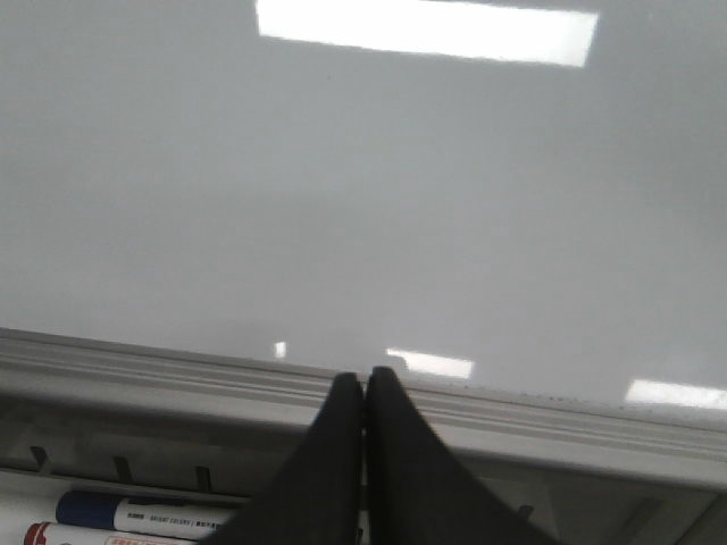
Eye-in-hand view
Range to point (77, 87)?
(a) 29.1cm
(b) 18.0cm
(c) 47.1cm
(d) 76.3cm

(b)

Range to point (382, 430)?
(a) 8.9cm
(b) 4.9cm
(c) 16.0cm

(a)

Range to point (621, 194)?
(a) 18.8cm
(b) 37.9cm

(a)

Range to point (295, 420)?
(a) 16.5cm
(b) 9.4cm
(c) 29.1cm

(a)

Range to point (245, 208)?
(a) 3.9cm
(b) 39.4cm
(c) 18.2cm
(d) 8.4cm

(c)

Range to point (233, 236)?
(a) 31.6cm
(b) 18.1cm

(b)

